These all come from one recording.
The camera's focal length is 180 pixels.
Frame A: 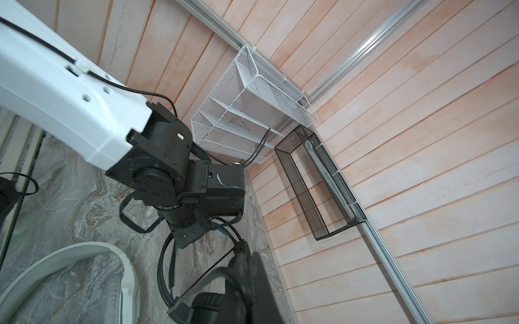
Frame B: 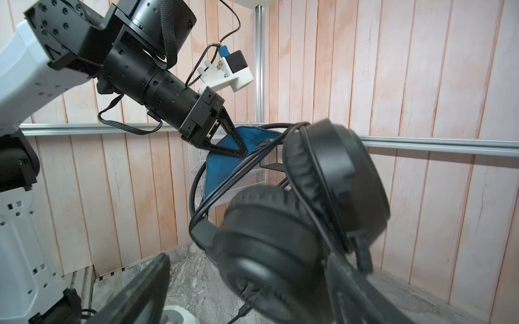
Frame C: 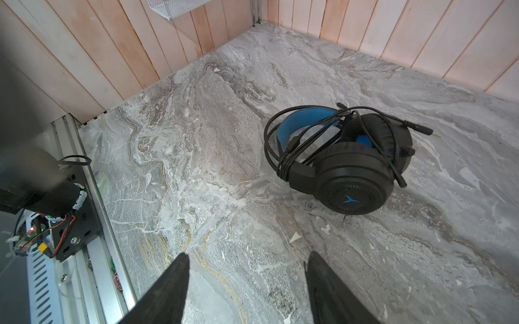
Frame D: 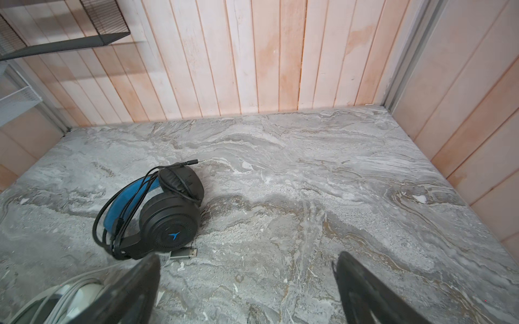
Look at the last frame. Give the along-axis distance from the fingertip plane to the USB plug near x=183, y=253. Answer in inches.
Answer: 6.5 inches.
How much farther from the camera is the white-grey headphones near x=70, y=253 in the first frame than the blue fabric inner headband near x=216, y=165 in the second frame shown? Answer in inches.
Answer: 3.4 inches.
